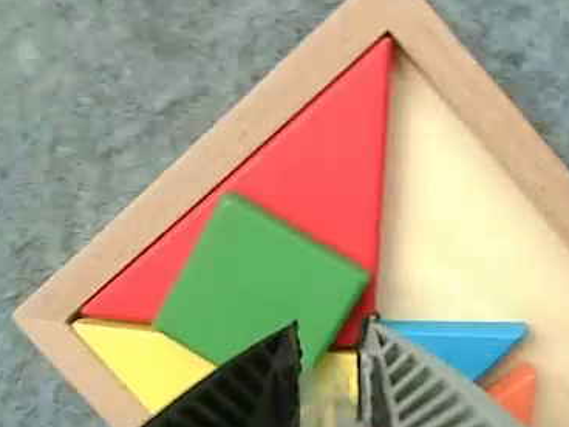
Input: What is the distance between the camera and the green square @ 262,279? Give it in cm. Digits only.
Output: 15.1
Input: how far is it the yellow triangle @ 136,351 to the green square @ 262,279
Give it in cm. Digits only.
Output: 3.7
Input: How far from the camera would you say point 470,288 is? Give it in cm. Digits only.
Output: 15.6
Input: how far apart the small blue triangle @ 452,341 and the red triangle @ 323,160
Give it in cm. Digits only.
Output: 4.9
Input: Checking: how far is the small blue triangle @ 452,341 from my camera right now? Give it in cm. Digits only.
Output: 15.1
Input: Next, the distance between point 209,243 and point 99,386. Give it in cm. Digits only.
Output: 4.6
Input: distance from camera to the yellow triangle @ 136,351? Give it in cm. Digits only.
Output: 16.4
